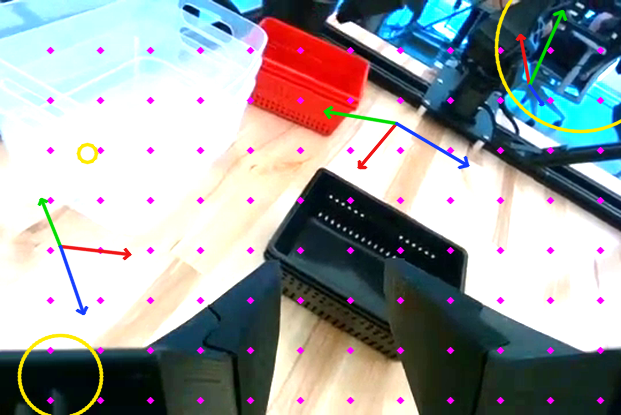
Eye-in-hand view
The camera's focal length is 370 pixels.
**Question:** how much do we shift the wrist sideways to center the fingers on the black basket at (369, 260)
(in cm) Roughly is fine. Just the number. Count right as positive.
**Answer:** 6

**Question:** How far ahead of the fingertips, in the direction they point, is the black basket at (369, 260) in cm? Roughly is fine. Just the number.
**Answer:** 24

